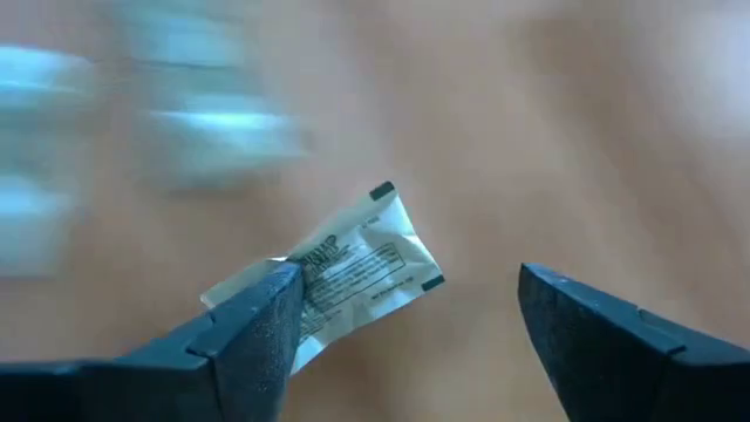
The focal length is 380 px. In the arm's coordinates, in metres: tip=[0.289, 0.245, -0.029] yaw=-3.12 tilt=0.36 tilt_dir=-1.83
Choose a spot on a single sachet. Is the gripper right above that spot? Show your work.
Single sachet: at (356, 264)
Where the gripper would land: (416, 277)
Offset right in the image ≈ -0.018 m
Offset up in the image ≈ 0.006 m
Image right, in the arm's axes = (cos(yaw), sin(yaw)) = (cos(-3.12), sin(-3.12)) = (-1.000, -0.022)
Image up, in the arm's axes = (-sin(yaw), cos(yaw)) = (0.022, -1.000)
Move = offset right × image right + offset up × image up = -0.018 × (-1.000, -0.022) + 0.006 × (0.022, -1.000) = (0.018, -0.006) m
New position = tip + move = (0.289, 0.245) + (0.018, -0.006) = (0.307, 0.239) m
Length of the move = √(0.018² + (-0.006)²) = 0.019 m
Lined up (within 0.02 m)? 0.019 < 0.02, so yes
